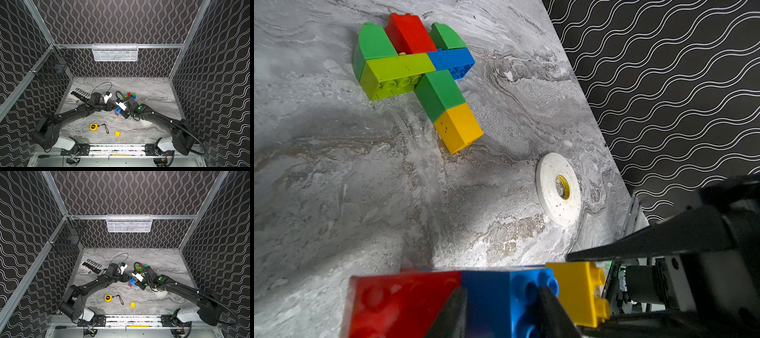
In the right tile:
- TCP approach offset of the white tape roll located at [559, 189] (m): 0.267
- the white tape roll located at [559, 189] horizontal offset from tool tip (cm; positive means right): 10.0
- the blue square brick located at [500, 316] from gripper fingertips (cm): 1.1
